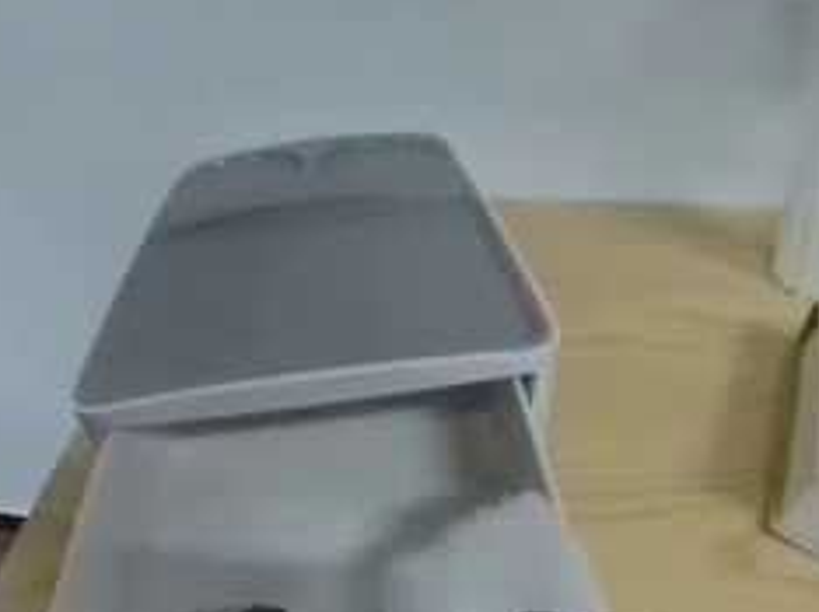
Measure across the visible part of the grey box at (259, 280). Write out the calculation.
Real size ≈ 20.3 cm
Edge pixels: (115, 298), (511, 251)
Size in the image = √((511 - 115)² + (298 - 251)²) = 399 px
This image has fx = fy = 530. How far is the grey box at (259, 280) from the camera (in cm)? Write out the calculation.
Distance from the camera = focal length · real size / size in the image = 530 · 20.3 / 399 = 27.0 cm
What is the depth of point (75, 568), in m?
0.164
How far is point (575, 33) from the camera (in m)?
0.387
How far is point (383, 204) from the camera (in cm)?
30.5
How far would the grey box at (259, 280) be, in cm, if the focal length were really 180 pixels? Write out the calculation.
Distance from the camera = focal length · real size / size in the image = 180 · 20.3 / 399 = 9.2 cm
